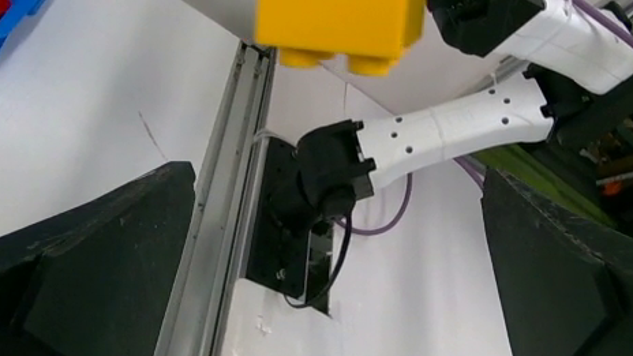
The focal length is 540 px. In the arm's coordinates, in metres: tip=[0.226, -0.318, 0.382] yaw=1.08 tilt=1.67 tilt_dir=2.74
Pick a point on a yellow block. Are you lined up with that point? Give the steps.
Yellow block: at (324, 6)
Where the gripper would land if lowered vertically: below the picture
Gap right in the picture ≈ -0.037 m
Gap up in the picture ≈ -0.004 m
Picture right, in the arm's axes = (cos(yaw), sin(yaw)) = (cos(1.08), sin(1.08)) = (0.471, 0.882)
Picture up, in the arm's axes = (-sin(yaw), cos(yaw)) = (-0.882, 0.471)
Move = gap right × picture right + gap up × picture up = -0.037 × (0.471, 0.882) + (-0.004) × (-0.882, 0.471) = (-0.014, -0.035) m
Target = tip + move = (0.226, -0.318) + (-0.014, -0.035) = (0.212, -0.353) m
Distance to move = √((-0.014)² + (-0.035)²) = 0.038 m
Lined up (within 0.02 m)? 0.038 ≥ 0.02, so no
